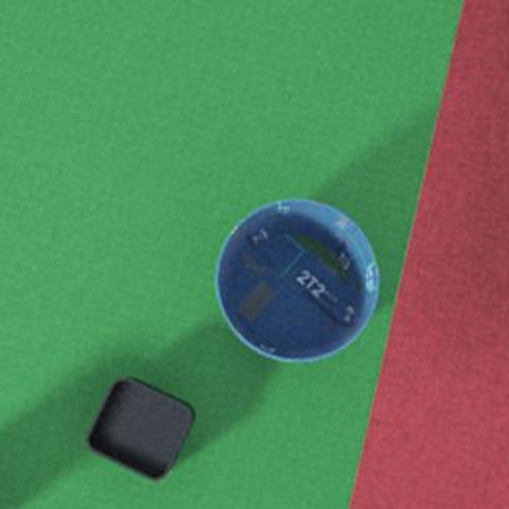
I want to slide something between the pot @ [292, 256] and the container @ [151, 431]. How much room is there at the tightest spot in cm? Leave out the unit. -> 7
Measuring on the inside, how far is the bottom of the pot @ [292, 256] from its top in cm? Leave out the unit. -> 10
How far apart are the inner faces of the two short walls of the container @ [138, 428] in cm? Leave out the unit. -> 7
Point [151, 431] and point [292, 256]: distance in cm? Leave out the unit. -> 20
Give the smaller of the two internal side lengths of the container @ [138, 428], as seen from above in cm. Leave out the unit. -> 6
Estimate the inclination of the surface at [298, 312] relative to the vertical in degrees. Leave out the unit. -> 90
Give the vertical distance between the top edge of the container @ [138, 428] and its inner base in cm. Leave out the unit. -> 5
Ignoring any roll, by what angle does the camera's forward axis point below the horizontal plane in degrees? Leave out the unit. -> 82
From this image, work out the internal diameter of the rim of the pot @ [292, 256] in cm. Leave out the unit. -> 12
